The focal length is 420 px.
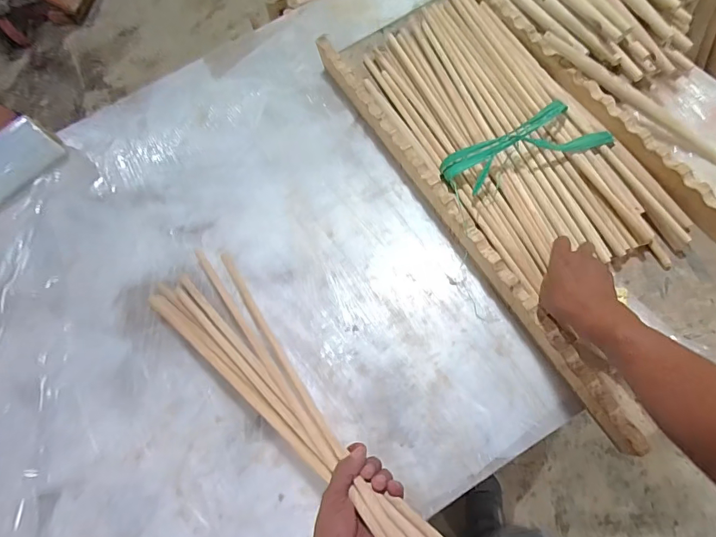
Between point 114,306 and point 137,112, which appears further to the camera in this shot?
point 137,112

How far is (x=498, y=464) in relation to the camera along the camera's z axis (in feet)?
1.939

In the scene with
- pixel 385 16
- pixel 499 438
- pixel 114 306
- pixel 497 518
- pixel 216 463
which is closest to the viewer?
pixel 499 438

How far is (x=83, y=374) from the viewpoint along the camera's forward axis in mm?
745

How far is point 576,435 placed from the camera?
4.017ft

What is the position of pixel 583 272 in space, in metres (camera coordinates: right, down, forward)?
(0.292, 0.005, 0.514)

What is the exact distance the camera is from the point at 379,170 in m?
0.788

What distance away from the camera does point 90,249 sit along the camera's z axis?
32.81 inches

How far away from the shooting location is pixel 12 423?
726mm

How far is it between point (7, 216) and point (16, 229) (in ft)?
0.151

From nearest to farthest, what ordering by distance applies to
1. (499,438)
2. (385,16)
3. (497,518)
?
(499,438)
(385,16)
(497,518)

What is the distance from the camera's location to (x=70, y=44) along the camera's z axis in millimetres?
2240

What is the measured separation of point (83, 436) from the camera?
70.5cm

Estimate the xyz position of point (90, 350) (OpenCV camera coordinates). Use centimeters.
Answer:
(-44.5, 13.9, 75.7)

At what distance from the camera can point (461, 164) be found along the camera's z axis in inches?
27.27

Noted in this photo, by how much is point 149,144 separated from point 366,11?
0.546 metres

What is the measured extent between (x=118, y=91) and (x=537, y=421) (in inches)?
94.79

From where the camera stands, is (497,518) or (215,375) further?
(497,518)

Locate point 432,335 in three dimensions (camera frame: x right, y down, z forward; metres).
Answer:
(0.122, 0.108, 0.663)

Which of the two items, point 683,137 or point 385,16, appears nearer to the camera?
point 683,137

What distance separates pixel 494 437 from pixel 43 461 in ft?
2.270

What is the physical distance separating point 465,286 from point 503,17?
529mm

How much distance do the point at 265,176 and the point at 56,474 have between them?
58.2 cm
